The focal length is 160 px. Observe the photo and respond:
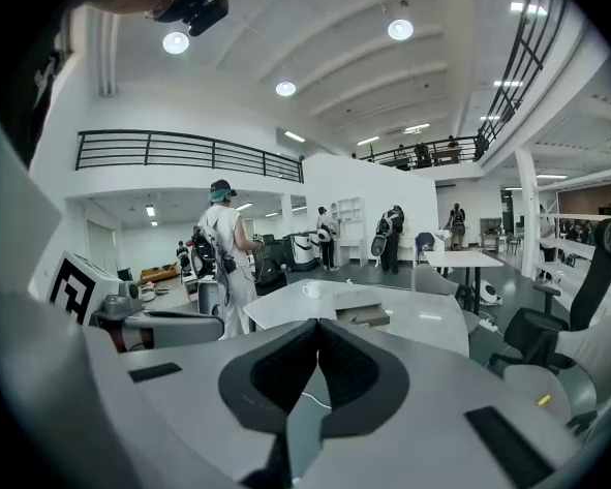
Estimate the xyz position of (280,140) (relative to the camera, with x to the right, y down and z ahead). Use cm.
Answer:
(-108.8, -434.8, 577.9)

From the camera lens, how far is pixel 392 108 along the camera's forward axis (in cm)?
470.3

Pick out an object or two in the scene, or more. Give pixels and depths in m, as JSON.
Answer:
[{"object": "box", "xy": [363, 314], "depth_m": 0.689}]

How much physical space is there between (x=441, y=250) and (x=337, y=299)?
1346 millimetres

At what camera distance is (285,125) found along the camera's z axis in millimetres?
4879

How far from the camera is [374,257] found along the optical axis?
4204mm

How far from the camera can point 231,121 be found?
138.04 inches

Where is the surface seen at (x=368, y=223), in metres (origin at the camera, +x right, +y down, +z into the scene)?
(1.741, -0.573, 4.081)

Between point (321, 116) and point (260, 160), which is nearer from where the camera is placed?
point (260, 160)

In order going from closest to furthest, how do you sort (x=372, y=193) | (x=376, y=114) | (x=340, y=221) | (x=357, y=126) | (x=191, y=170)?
(x=191, y=170)
(x=372, y=193)
(x=340, y=221)
(x=376, y=114)
(x=357, y=126)

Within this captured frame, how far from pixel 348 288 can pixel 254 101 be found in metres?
6.070

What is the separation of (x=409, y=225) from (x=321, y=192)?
9.239 ft

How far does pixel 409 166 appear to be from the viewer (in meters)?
4.540

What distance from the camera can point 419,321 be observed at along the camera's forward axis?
554mm

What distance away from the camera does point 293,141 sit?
623.8 centimetres

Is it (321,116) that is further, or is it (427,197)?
(321,116)

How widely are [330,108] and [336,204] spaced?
14.488 feet

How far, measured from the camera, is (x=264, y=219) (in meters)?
8.414
